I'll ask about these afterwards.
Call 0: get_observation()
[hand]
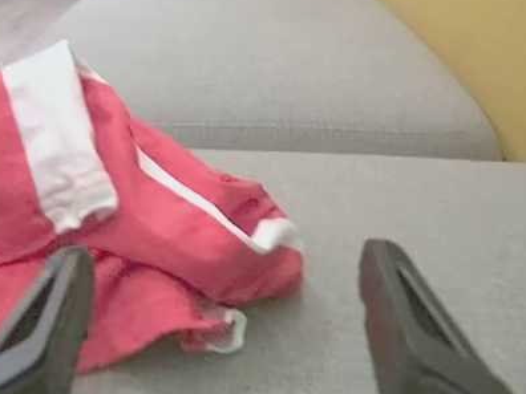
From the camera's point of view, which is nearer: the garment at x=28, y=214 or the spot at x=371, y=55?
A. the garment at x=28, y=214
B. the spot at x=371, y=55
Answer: A.
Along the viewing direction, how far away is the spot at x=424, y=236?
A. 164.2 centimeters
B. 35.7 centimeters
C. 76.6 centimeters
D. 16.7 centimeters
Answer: B.
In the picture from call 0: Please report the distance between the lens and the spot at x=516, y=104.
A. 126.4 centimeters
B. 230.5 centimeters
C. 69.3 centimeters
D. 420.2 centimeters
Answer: C.
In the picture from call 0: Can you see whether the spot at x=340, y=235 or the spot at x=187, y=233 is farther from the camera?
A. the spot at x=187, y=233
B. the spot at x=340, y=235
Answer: B.
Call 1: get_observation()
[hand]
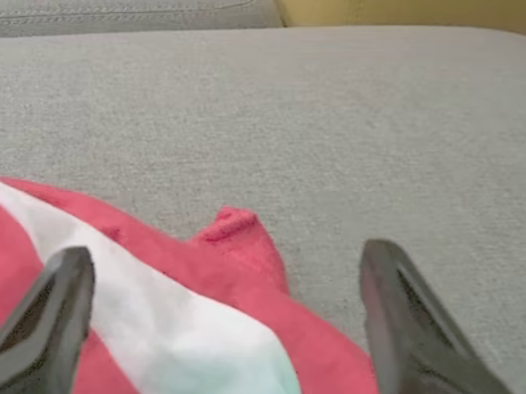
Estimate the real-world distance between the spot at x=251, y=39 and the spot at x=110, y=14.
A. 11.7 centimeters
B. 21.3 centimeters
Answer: B.
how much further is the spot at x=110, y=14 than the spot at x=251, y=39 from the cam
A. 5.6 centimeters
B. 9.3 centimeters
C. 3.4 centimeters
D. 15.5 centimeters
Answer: D.
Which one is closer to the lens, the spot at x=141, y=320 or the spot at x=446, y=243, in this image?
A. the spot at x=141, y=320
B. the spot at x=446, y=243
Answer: A.
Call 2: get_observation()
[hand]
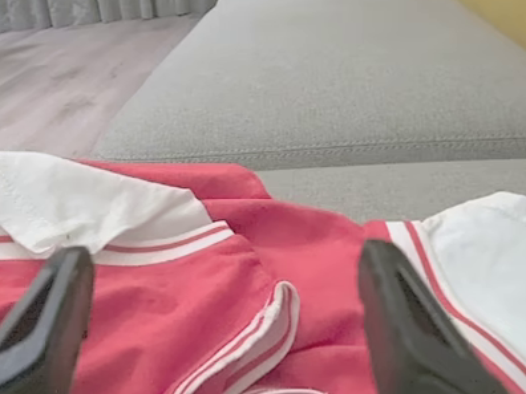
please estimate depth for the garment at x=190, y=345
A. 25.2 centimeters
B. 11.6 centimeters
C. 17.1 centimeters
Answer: A.
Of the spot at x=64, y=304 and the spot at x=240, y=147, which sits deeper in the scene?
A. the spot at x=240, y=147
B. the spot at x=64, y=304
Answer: A.
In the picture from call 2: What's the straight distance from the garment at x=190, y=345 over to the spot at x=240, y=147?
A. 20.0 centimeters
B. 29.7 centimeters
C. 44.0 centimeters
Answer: C.
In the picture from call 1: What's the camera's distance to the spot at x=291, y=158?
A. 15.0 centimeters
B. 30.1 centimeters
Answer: B.
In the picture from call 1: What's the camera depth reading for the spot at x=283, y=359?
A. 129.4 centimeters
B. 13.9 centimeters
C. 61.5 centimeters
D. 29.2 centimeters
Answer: B.
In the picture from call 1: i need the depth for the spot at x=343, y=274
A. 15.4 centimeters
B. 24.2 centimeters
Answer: B.
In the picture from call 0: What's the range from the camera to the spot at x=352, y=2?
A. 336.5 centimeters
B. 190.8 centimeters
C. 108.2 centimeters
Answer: C.
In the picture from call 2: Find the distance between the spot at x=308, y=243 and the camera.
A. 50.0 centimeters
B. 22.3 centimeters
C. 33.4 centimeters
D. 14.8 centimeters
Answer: C.
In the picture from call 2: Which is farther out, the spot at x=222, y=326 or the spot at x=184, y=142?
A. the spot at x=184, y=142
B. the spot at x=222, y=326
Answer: A.
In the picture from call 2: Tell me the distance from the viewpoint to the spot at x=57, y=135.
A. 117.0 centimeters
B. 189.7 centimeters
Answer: B.
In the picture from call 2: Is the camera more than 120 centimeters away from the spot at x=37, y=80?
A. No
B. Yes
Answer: B.
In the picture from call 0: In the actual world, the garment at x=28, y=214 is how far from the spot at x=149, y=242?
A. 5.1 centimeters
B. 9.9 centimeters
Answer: A.
